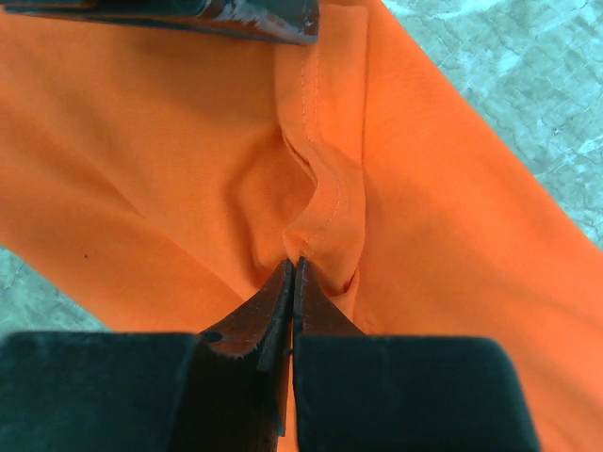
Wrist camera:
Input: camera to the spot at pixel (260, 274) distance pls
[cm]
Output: About 16.1 cm from the camera.
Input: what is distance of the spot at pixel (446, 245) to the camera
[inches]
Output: Somewhere near 6.6 in.
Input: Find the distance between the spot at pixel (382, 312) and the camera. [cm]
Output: Approximately 17.4 cm.
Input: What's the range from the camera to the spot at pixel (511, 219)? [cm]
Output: I'd say 16.8 cm.
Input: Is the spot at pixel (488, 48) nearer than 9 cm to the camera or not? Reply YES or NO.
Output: NO
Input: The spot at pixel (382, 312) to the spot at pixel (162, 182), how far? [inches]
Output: It's about 4.5 in.
